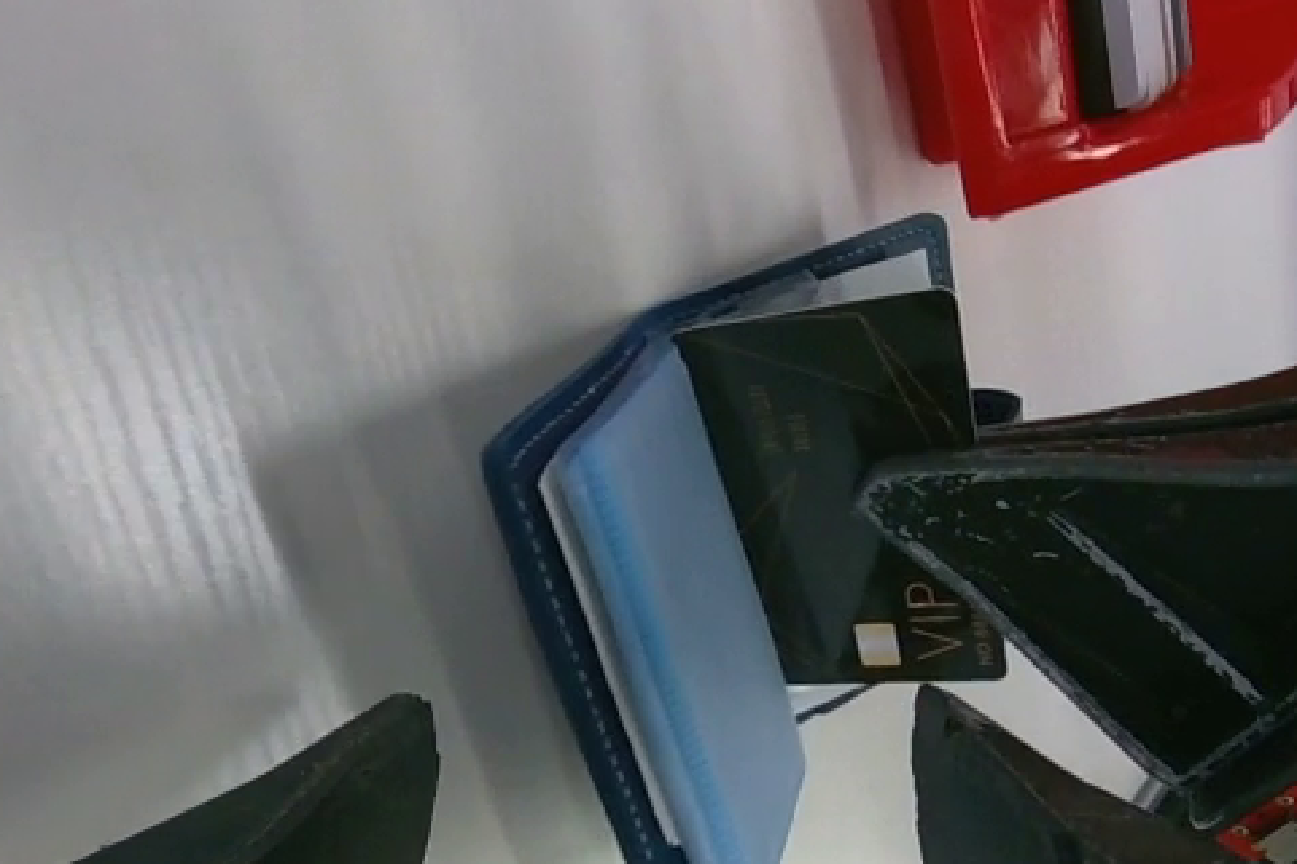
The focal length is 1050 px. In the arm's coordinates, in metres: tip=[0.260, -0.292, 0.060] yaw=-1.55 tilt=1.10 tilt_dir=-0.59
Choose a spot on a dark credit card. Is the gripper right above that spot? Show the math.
Dark credit card: pixel (822, 461)
Going straight down, the gripper lands at: (470, 685)
Gap right in the picture ≈ 0.062 m
Gap up in the picture ≈ 0.040 m
Picture right, in the arm's axes = (cos(yaw), sin(yaw)) = (cos(-1.55), sin(-1.55)) = (0.021, -1.000)
Picture up, in the arm's axes = (-sin(yaw), cos(yaw)) = (1.000, 0.021)
Move = gap right × picture right + gap up × picture up = 0.062 × (0.021, -1.000) + 0.040 × (1.000, 0.021) = (0.041, -0.061) m
Goal = tip + move = (0.260, -0.292) + (0.041, -0.061) = (0.301, -0.353) m
Distance to move = √(0.041² + (-0.061)²) = 0.073 m
Lined up (within 0.02 m)? 0.073 ≥ 0.02, so no
